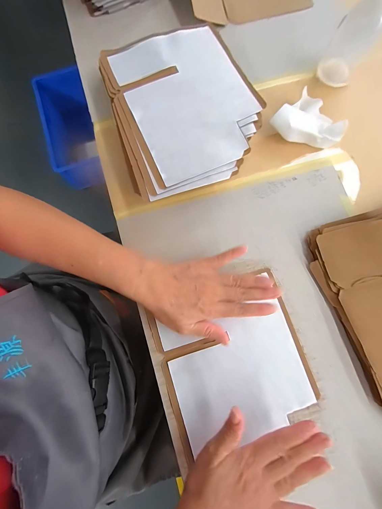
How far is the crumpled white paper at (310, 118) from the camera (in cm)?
35.6
